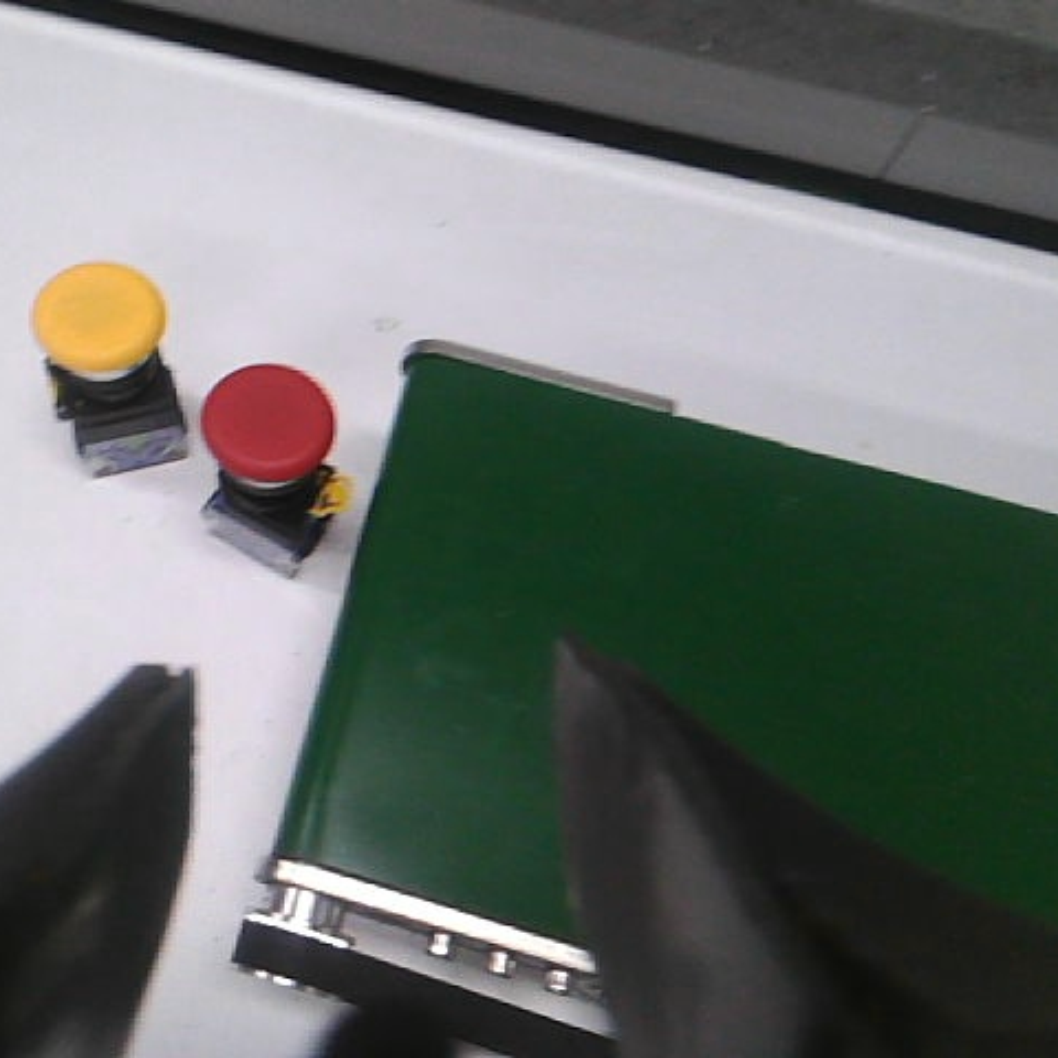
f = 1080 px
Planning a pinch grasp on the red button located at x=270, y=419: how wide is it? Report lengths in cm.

3.7 centimeters

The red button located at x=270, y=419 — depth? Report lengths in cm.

30.2 centimeters

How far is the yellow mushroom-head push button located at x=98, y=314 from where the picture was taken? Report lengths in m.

0.315 meters

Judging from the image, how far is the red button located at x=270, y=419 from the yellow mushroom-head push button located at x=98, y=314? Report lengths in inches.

2.4 inches

